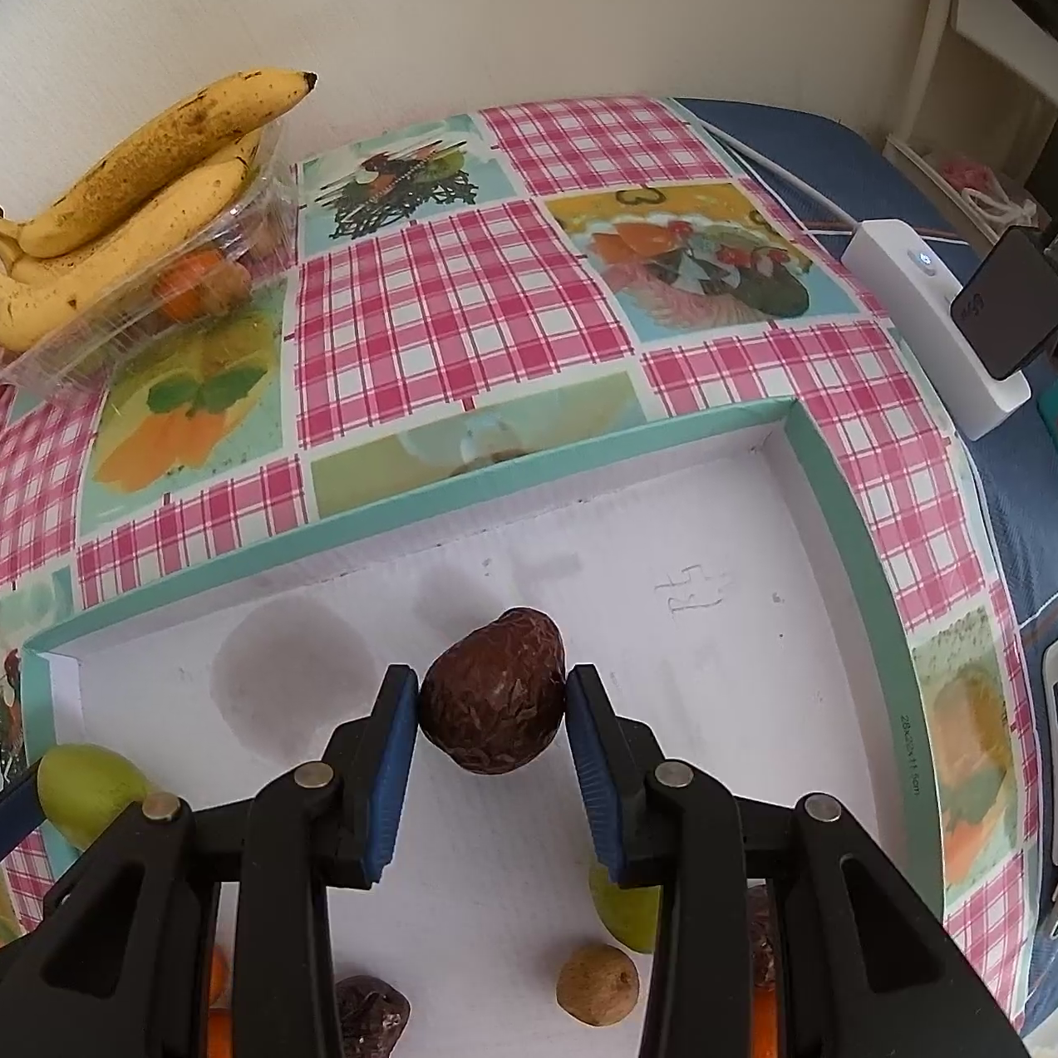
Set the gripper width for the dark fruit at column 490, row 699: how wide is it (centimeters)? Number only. 3.9
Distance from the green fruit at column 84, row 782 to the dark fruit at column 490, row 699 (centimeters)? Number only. 14.1
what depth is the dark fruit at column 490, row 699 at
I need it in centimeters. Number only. 11.1
